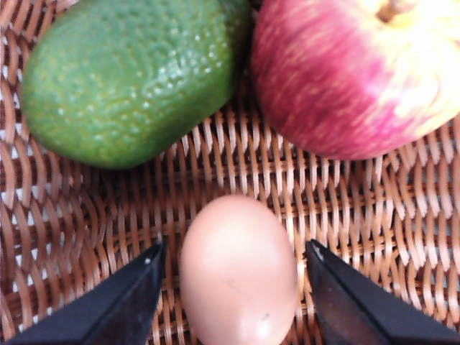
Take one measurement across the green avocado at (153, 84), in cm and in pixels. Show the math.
Real span: about 6.5 cm
Endpoints: (21, 84), (236, 84)
Span in the image = 236 - 21 = 215 px
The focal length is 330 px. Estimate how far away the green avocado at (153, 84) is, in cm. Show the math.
Distance = focal length * real span / span in the image = 330 * 6.5 / 215 = 10.0 cm
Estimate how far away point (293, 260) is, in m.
0.118
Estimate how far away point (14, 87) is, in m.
0.111
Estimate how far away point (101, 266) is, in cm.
13.7
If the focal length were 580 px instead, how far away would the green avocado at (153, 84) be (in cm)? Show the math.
Distance = focal length * real span / span in the image = 580 * 6.5 / 215 = 17.5 cm
